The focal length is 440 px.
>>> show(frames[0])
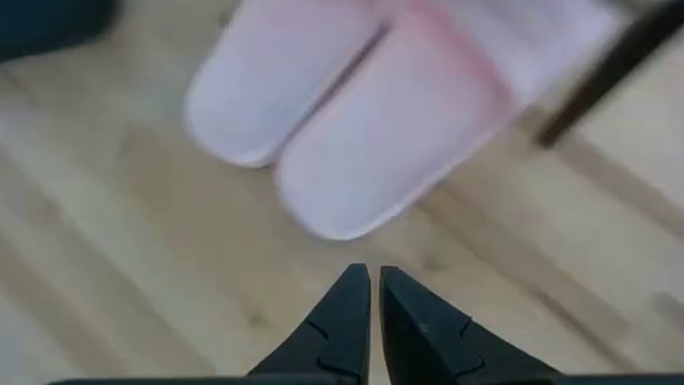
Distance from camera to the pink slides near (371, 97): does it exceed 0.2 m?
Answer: Yes.
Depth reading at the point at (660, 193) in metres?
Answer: 0.259 m.
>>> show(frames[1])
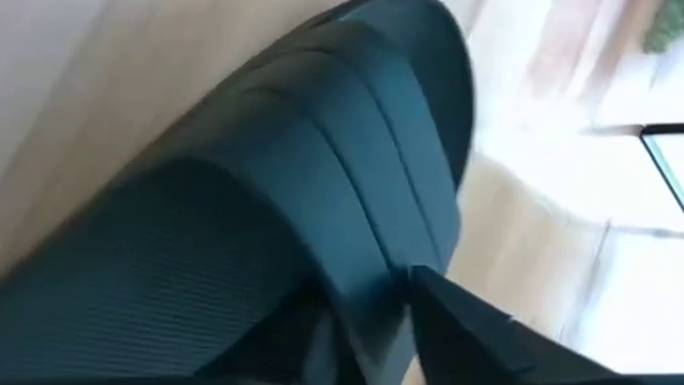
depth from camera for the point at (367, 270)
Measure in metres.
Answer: 0.092 m.
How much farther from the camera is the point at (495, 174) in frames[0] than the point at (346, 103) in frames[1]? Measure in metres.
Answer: 0.182 m.
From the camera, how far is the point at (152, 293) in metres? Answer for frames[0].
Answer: 0.299 m.
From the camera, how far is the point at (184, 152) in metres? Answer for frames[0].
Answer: 0.310 m.
